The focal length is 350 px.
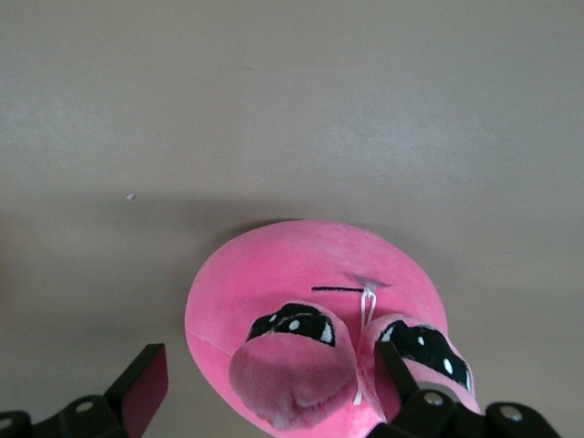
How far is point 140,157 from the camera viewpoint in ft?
1.025

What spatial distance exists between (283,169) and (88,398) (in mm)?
233

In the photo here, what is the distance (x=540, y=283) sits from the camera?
1.051ft

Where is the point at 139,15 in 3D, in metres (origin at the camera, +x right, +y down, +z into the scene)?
(-0.131, -0.174, 0.296)

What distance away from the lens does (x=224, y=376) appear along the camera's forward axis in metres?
0.204

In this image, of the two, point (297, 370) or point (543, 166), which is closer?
point (297, 370)

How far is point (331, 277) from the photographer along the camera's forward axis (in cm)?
19.5

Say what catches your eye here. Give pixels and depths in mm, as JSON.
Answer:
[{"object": "toy", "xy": [301, 302], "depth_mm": 175}]

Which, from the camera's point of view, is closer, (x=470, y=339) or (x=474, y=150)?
(x=474, y=150)

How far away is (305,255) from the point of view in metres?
0.207

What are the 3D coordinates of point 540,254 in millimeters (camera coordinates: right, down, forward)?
(223, 31, 317)

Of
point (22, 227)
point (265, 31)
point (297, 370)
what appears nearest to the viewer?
point (297, 370)

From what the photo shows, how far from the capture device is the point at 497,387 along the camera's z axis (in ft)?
1.098

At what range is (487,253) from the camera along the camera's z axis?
318 mm

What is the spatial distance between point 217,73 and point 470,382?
0.285 meters

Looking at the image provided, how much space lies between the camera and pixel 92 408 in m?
0.103

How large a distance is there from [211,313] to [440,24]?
0.954 ft

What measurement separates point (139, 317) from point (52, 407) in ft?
0.433
